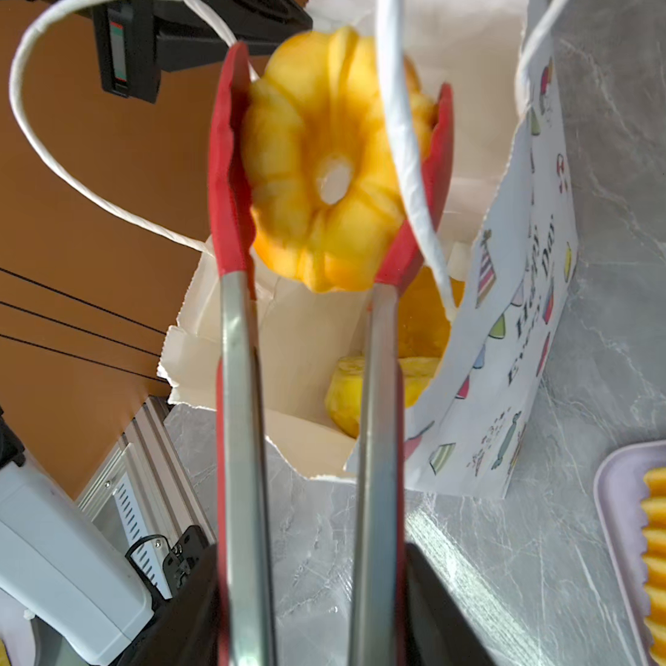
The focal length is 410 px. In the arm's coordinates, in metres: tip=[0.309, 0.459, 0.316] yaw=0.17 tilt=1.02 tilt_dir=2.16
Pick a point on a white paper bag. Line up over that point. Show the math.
White paper bag: pixel (509, 226)
Where the gripper would land: (316, 565)
Error right in the image: about 0.051 m
Error up in the image: about 0.103 m
Image right, in the arm's axes = (cos(yaw), sin(yaw)) = (cos(0.17), sin(0.17)) = (0.986, 0.169)
Image up, in the arm's axes = (-sin(yaw), cos(yaw)) = (-0.169, 0.986)
Move = error right * image right + error up * image up = 0.051 * (0.986, 0.169) + 0.103 * (-0.169, 0.986) = (0.033, 0.110) m
New position = tip + move = (0.309, 0.459) + (0.033, 0.110) = (0.342, 0.569) m
Distance to move = sqrt(0.033^2 + 0.110^2) = 0.115 m
Lined up before the move (within 0.02 m)? 0.115 >= 0.02, so no
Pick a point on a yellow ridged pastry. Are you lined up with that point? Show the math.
Yellow ridged pastry: pixel (311, 130)
Where the gripper would land: (316, 565)
Error right in the image: about 0.012 m
Error up in the image: about 0.103 m
Image right, in the arm's axes = (cos(yaw), sin(yaw)) = (cos(0.17), sin(0.17)) = (0.986, 0.169)
Image up, in the arm's axes = (-sin(yaw), cos(yaw)) = (-0.169, 0.986)
Move = error right * image right + error up * image up = 0.012 * (0.986, 0.169) + 0.103 * (-0.169, 0.986) = (-0.006, 0.104) m
New position = tip + move = (0.309, 0.459) + (-0.006, 0.104) = (0.303, 0.563) m
Distance to move = sqrt((-0.006)^2 + 0.104^2) = 0.104 m
Lined up (within 0.02 m)? 0.104 >= 0.02, so no
